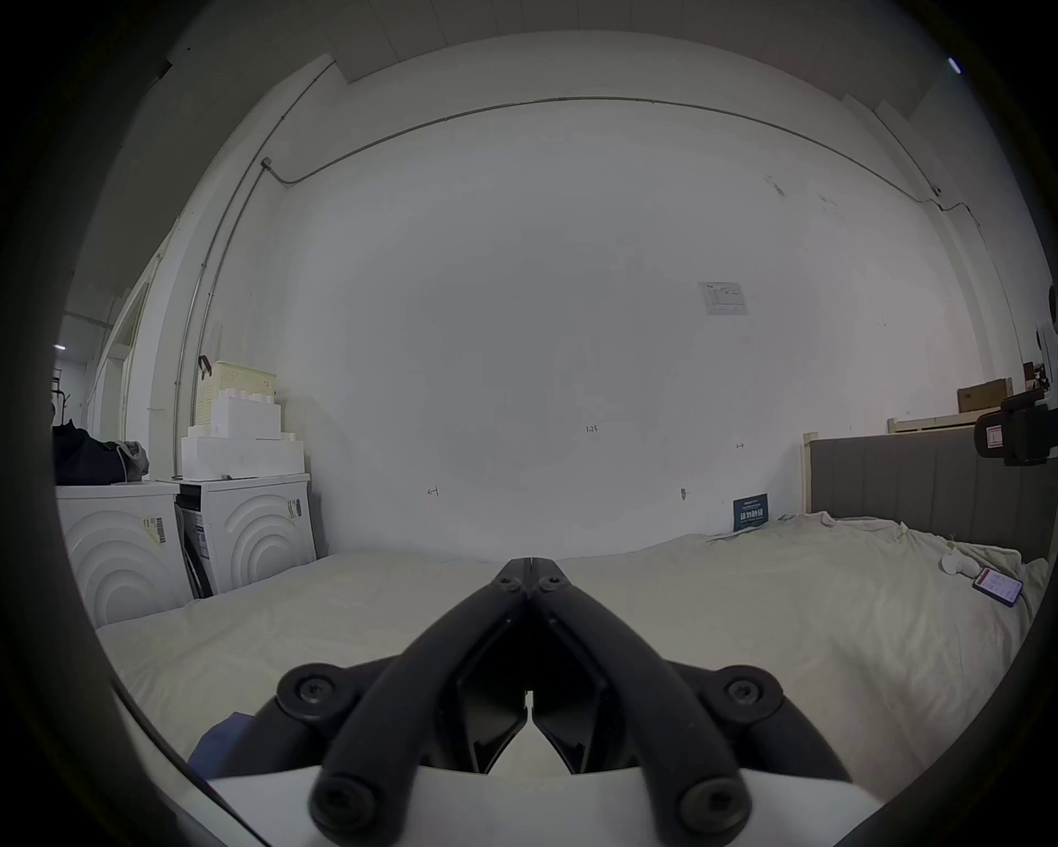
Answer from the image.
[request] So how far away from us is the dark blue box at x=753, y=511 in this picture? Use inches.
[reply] The camera is 41.1 in from the dark blue box at x=753, y=511.
